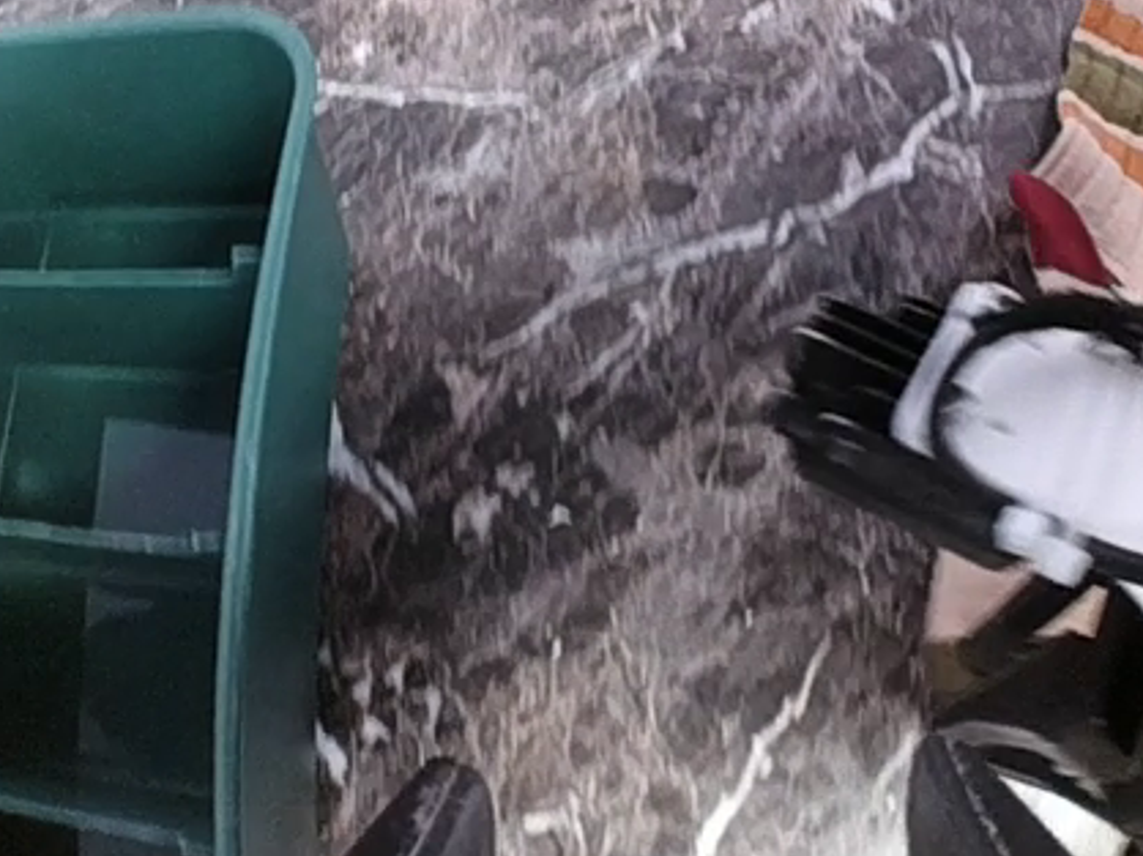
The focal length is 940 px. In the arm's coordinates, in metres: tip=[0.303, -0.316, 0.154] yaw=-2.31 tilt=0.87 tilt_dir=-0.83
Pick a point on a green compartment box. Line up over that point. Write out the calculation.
Green compartment box: at (129, 507)
Where the gripper would land: (638, 752)
Offset right in the picture ≈ -0.145 m
Offset up in the picture ≈ 0.056 m
Picture right, in the arm's axes = (cos(yaw), sin(yaw)) = (cos(-2.31), sin(-2.31)) = (-0.674, -0.739)
Picture up, in the arm's axes = (-sin(yaw), cos(yaw)) = (0.739, -0.674)
Move = offset right × picture right + offset up × picture up = -0.145 × (-0.674, -0.739) + 0.056 × (0.739, -0.674) = (0.139, 0.069) m
Goal = tip + move = (0.303, -0.316) + (0.139, 0.069) = (0.442, -0.247) m
Distance to move = √(0.139² + 0.069²) = 0.155 m
Lined up to begin with (within 0.02 m)? 0.155 ≥ 0.02, so no
